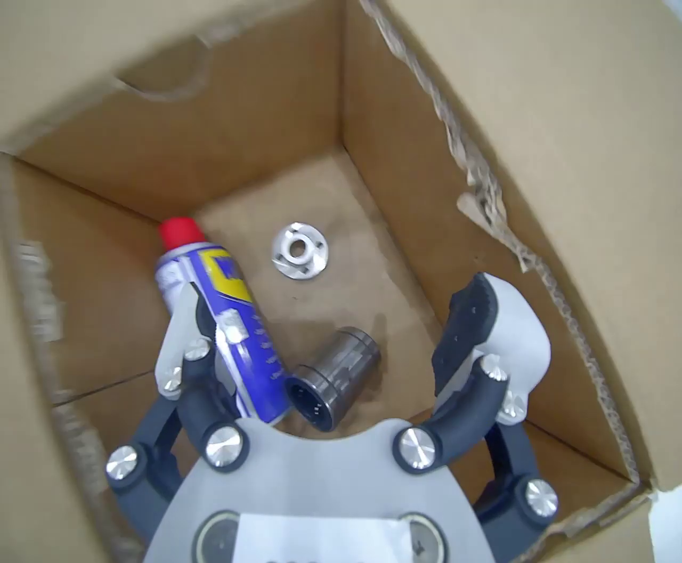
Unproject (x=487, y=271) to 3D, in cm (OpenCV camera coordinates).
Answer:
(8.8, -0.1, 13.9)

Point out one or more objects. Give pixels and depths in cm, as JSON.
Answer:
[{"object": "red cap", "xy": [182, 233], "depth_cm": 22.3}, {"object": "round metal flange", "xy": [300, 251], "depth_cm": 26.3}, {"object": "open cardboard box", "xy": [480, 99], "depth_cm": 10.6}, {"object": "steel cylinder bearing", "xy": [333, 384], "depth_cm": 17.9}]

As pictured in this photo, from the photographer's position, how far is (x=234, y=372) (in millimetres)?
188

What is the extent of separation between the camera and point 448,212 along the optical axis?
14.9 centimetres

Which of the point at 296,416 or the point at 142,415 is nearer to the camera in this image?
the point at 142,415

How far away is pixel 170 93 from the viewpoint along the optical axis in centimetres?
15.0

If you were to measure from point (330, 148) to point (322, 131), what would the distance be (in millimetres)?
29

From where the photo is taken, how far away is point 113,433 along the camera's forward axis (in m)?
0.13

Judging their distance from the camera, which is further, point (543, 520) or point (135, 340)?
point (135, 340)

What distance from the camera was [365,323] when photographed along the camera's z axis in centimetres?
25.2

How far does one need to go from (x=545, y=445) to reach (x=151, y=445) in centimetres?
20.0

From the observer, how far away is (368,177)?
0.25 m

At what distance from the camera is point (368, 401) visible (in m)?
0.24

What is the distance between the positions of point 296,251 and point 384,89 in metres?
0.16

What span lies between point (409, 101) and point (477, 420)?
0.15 meters

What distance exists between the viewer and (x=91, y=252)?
167mm

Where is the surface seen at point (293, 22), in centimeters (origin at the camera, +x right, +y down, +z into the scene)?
(-2.1, -14.7, 14.0)

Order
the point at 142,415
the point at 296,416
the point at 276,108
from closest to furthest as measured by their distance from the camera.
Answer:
1. the point at 142,415
2. the point at 276,108
3. the point at 296,416
